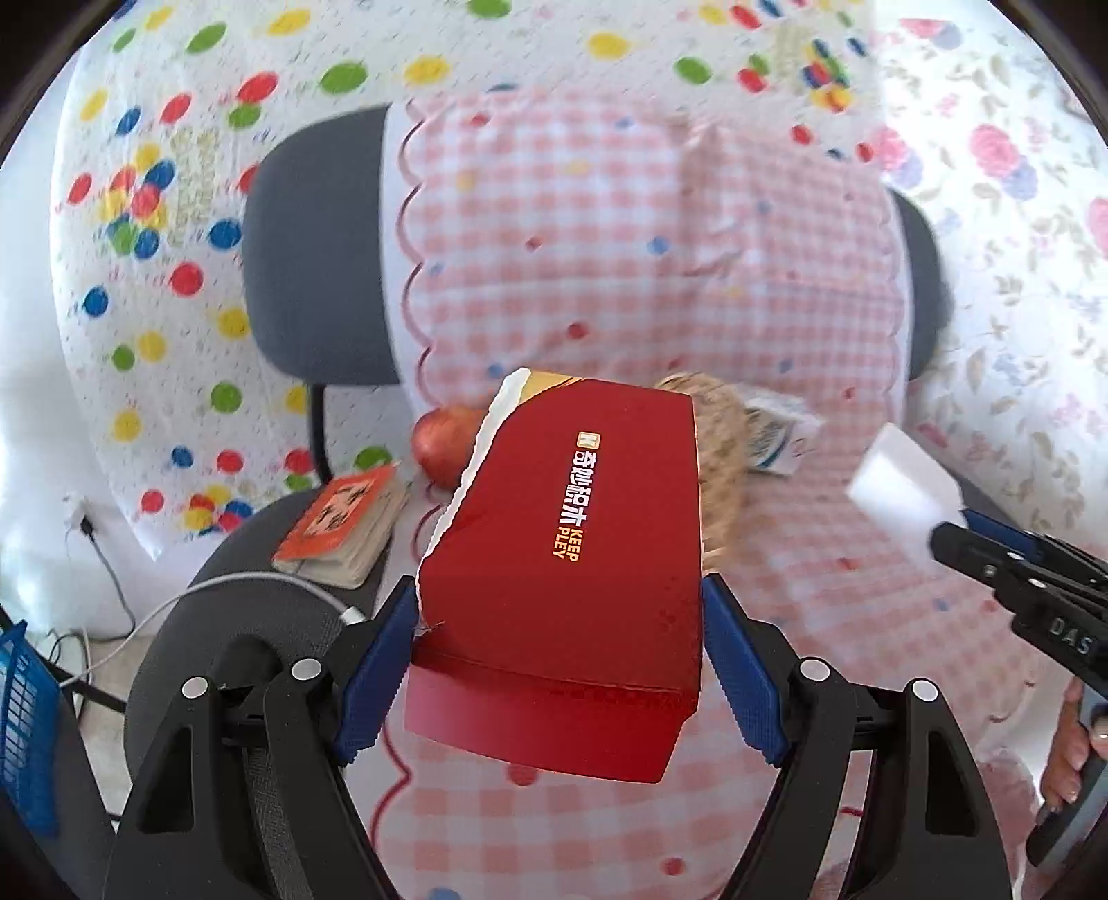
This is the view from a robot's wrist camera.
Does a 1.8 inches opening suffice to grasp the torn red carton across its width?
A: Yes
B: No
B: No
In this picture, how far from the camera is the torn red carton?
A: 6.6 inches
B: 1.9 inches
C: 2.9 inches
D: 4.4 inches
D: 4.4 inches
